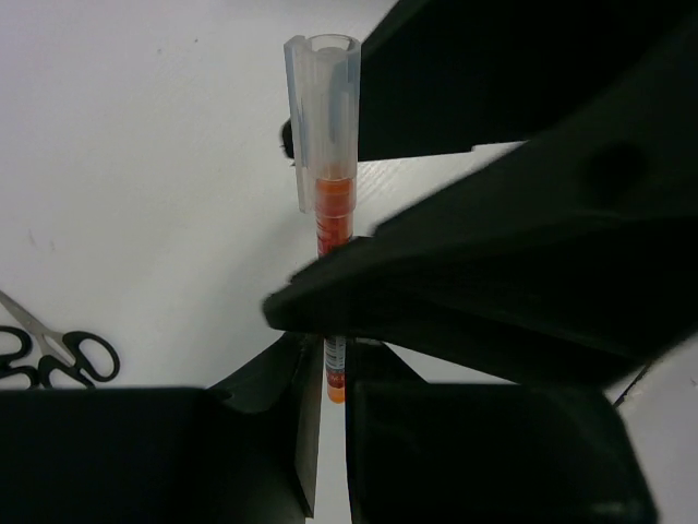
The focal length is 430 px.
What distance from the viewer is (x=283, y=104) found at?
1.163 ft

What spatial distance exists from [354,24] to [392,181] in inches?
5.36

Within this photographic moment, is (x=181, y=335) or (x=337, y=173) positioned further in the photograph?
(x=181, y=335)

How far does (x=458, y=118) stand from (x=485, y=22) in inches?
1.10

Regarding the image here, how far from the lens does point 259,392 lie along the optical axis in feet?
0.245

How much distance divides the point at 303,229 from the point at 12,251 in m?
0.230

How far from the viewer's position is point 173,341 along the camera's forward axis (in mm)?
352

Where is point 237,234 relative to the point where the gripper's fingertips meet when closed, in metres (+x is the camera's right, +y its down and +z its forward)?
(-0.090, -0.044, 0.205)

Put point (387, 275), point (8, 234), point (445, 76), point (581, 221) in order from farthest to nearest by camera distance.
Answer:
point (8, 234)
point (445, 76)
point (387, 275)
point (581, 221)

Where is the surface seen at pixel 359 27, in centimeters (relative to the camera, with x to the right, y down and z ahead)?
(0.6, -20.4, 36.0)

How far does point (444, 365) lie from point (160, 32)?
0.367 m

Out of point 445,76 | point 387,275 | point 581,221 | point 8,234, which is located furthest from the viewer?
point 8,234

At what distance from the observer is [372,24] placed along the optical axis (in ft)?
1.185

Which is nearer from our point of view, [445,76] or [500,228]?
[500,228]

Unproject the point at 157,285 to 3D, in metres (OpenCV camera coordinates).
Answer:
(-0.160, 0.015, 0.348)

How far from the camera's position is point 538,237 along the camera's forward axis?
0.062 m

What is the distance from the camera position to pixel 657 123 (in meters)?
0.047

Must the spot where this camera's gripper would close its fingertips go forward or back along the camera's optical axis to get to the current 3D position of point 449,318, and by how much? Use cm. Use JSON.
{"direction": "back", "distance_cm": 5.7}

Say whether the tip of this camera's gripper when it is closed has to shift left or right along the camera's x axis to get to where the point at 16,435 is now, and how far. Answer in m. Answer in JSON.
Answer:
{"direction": "left", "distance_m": 0.020}

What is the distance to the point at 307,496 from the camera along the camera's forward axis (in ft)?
0.308

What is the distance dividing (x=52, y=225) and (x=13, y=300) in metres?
0.067

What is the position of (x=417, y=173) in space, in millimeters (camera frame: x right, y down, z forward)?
(57, -82, 371)

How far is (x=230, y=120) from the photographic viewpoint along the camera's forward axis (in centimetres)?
35.0

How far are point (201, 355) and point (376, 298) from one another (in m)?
0.306

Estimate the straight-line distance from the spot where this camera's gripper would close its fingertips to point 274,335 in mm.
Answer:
225

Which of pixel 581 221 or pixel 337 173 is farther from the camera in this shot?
pixel 337 173

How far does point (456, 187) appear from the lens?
0.230 ft
